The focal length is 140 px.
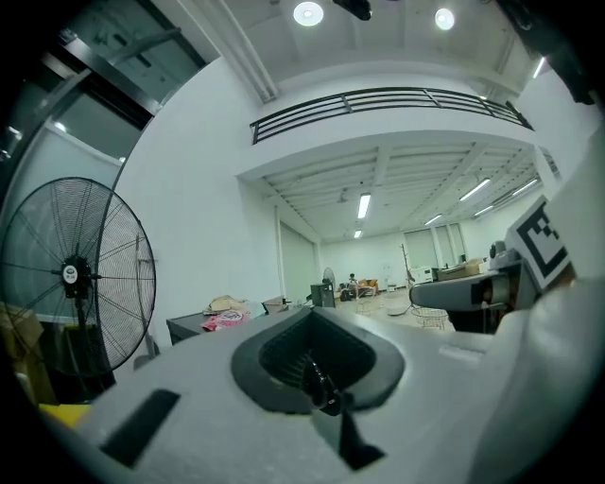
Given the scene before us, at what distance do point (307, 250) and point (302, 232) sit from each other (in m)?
0.83

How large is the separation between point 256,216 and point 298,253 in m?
2.17

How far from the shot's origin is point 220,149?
4.588 ft

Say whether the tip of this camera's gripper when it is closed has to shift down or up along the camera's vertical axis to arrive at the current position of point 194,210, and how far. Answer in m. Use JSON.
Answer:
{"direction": "up", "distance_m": 0.315}

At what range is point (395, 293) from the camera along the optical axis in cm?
454.2

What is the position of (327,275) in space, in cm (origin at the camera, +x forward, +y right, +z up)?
(380.2, 58.9, -97.3)

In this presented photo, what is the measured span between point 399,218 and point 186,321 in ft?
19.29

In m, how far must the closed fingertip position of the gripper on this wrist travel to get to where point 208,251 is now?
1.39

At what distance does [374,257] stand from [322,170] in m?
4.43

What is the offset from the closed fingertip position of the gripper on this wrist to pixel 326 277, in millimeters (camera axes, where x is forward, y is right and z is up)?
(3739, 563, -985)

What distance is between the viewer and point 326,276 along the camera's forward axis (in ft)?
12.64

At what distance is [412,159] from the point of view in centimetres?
183.0

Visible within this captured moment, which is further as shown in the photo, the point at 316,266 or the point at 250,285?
the point at 316,266

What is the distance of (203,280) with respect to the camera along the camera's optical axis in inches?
41.94

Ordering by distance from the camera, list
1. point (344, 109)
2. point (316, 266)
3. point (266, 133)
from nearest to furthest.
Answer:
point (344, 109) → point (266, 133) → point (316, 266)

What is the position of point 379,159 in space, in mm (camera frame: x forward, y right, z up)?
(1794, 1075, 1182)

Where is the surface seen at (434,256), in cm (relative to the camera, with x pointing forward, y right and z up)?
(488.4, 548.8, -71.7)

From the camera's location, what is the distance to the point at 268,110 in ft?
7.46

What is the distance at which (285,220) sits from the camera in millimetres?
3291

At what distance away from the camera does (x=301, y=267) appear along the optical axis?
403.2 centimetres

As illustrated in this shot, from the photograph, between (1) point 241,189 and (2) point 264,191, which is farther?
(2) point 264,191

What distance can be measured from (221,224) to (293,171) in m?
1.35

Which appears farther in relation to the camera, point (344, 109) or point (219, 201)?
point (344, 109)

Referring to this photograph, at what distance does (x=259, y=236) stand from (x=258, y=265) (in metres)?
0.42

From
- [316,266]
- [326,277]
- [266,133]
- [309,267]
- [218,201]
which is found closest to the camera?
[218,201]

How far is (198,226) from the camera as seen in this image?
3.601 ft

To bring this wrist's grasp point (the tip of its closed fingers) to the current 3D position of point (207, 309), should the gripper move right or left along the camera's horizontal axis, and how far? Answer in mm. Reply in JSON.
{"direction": "left", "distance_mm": 604}
